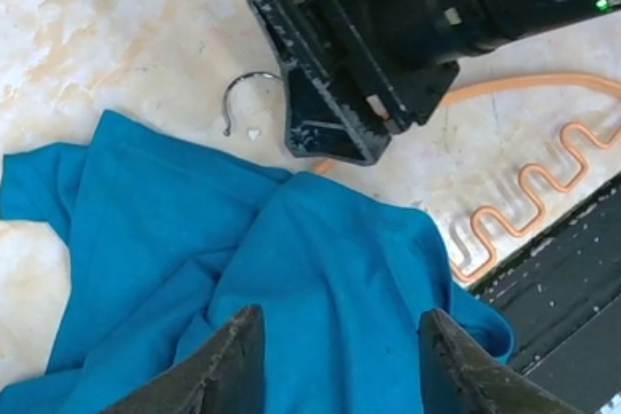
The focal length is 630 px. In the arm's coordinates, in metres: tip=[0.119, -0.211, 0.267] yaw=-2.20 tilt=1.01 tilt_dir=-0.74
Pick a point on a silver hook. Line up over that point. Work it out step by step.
Silver hook: pixel (257, 74)
Spot straight below the gripper: (281, 326)
Offset right in the picture: about -0.014 m
Offset up in the picture: about 0.164 m
Picture right, in the arm's axes = (cos(yaw), sin(yaw)) = (cos(-2.20), sin(-2.20)) = (-0.589, -0.808)
Picture up, in the arm's axes = (-sin(yaw), cos(yaw)) = (0.808, -0.589)
Move = offset right * picture right + offset up * picture up = -0.014 * (-0.589, -0.808) + 0.164 * (0.808, -0.589) = (0.141, -0.085) m
Goal = tip + move = (0.119, -0.211) + (0.141, -0.085) = (0.260, -0.296) m
Distance to move = sqrt(0.141^2 + (-0.085)^2) = 0.165 m
Lined up before the move (within 0.02 m)? 0.165 >= 0.02, so no
